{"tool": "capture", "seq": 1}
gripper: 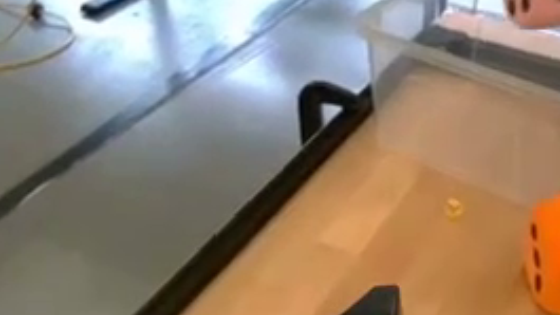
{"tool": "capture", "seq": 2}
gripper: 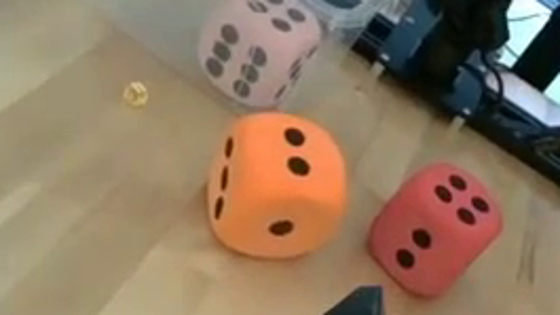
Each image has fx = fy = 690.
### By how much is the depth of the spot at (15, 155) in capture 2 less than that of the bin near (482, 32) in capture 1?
0.27 meters.

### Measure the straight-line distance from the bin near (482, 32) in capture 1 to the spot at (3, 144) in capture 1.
About 1.96 meters.

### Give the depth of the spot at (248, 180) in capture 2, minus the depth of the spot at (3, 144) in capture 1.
-1.92 meters.

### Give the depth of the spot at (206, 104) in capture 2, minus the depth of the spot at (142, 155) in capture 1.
-1.68 meters.

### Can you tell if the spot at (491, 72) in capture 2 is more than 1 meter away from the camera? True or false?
False.

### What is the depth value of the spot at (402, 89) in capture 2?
About 0.75 meters.

